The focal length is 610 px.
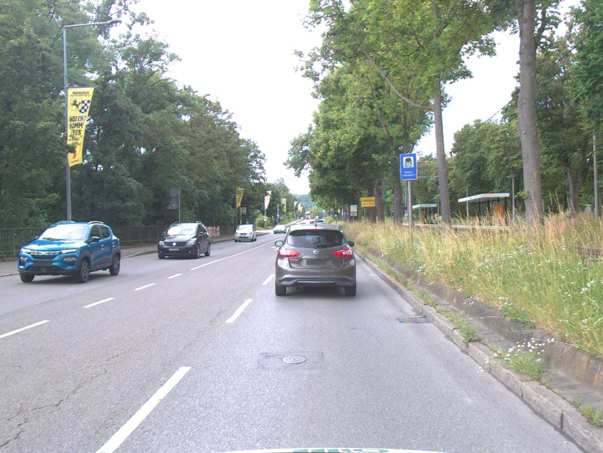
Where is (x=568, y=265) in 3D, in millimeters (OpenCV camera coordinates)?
(3306, 457, 7508)

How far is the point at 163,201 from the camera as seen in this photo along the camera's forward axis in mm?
47506

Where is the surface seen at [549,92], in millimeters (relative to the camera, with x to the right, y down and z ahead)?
(16392, -8430, 40017)

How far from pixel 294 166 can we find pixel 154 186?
14.5m

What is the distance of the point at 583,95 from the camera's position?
3314cm

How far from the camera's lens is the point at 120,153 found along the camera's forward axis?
1452 inches

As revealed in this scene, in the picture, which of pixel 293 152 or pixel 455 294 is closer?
pixel 455 294

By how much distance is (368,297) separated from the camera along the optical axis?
43.4ft

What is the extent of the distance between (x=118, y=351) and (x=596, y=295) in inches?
208

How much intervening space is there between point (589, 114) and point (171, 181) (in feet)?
86.1

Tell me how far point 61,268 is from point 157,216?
1189 inches

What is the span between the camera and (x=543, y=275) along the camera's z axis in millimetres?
7651

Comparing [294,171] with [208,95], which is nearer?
[294,171]

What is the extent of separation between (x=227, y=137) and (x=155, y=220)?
2229 centimetres

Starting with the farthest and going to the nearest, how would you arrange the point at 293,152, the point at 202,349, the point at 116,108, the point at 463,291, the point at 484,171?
the point at 484,171
the point at 293,152
the point at 116,108
the point at 463,291
the point at 202,349

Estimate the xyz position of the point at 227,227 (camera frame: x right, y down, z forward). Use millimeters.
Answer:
(-8833, 146, 72321)

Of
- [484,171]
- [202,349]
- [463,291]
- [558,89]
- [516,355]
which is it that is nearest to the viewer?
[516,355]

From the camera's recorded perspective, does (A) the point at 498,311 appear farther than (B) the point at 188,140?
No

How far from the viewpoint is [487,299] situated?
28.8 feet

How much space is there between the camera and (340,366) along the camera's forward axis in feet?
22.3

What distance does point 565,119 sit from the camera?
137 ft

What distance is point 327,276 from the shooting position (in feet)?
40.6

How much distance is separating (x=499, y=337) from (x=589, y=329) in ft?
6.89
